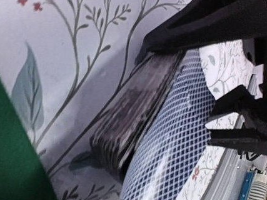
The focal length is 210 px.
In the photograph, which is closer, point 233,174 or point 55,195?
point 55,195

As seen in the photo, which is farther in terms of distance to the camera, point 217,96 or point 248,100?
point 217,96

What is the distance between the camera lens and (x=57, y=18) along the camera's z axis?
7.7cm

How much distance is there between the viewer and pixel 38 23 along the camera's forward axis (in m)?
0.07

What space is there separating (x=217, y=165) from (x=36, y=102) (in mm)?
298

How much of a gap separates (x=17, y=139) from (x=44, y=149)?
0.01 metres

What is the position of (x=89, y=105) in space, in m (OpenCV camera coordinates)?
(-0.019, 0.002, 0.093)

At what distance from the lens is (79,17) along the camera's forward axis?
85 millimetres

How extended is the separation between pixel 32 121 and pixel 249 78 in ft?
1.79

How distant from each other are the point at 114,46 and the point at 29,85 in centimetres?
4.9

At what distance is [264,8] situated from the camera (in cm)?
7.5

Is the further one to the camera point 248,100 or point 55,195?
point 248,100

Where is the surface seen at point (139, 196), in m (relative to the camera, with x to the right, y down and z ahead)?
(0.004, 0.046, 0.095)

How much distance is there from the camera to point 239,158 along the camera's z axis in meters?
0.44

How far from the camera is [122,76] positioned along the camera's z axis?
4.31 inches

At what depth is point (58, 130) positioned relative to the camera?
81 mm

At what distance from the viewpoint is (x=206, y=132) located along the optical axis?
5.15 inches
